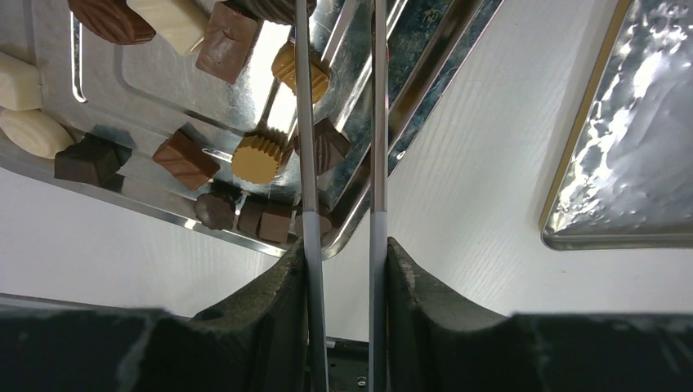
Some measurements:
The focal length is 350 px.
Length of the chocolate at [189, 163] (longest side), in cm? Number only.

3.4

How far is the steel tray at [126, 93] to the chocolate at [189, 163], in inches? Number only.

2.1

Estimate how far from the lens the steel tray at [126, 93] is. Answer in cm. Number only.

20.9

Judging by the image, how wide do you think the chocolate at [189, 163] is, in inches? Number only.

0.9

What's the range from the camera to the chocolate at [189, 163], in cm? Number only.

21.9

